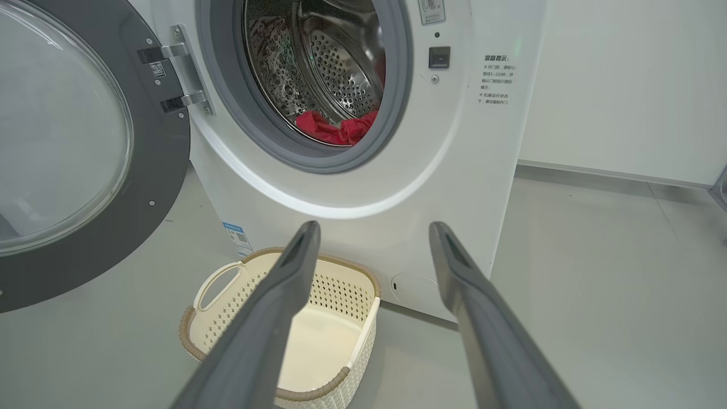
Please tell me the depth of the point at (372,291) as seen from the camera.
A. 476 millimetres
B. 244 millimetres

A.

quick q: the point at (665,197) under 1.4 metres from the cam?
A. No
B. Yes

B.

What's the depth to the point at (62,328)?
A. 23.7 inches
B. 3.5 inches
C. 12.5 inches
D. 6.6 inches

A.

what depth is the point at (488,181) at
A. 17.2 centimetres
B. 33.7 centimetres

B.

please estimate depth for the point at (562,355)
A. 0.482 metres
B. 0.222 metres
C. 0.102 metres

A.

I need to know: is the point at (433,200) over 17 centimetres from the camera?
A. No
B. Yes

B.

